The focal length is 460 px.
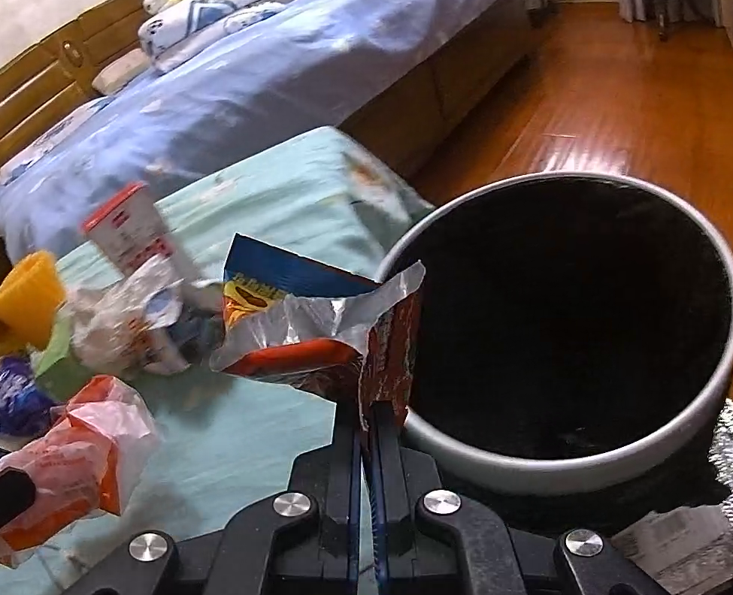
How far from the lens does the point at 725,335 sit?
17.1 cm

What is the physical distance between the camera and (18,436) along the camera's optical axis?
22.7 cm

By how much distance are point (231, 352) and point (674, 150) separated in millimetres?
1224

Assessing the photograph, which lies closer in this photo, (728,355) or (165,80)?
(728,355)

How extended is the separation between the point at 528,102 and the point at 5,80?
2.466 metres

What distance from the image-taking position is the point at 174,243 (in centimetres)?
28.2

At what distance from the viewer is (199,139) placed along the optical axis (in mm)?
672

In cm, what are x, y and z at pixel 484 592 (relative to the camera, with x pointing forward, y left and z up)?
(5.6, -1.7, -4.3)

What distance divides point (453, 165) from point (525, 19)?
2.687 ft

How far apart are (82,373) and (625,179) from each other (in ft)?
1.133

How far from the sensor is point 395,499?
0.081 metres

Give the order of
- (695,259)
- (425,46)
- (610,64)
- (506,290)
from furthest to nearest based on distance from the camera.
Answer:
1. (610,64)
2. (425,46)
3. (506,290)
4. (695,259)

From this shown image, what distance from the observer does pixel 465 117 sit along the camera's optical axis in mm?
1381

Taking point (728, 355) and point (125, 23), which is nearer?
point (728, 355)

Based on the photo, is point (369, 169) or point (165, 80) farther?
point (165, 80)

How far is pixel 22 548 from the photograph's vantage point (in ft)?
0.456

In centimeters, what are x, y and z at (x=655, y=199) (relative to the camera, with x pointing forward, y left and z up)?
(23.2, -17.1, 5.7)

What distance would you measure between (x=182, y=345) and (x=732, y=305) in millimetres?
278

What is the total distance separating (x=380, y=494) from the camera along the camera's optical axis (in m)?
0.084

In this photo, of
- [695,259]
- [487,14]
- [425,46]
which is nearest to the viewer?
[695,259]

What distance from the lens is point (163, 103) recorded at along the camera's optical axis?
2.225 ft

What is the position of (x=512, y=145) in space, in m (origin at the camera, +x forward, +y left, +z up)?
(1.195, -0.404, 0.419)

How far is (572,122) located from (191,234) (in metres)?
1.196
